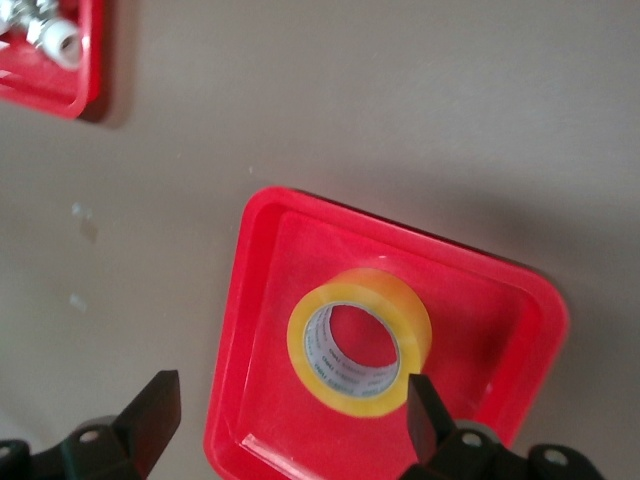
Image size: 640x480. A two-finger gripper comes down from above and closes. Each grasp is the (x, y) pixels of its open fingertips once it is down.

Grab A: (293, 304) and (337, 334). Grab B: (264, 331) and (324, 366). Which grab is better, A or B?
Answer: A

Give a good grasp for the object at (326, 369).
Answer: [[303, 286], [339, 317]]

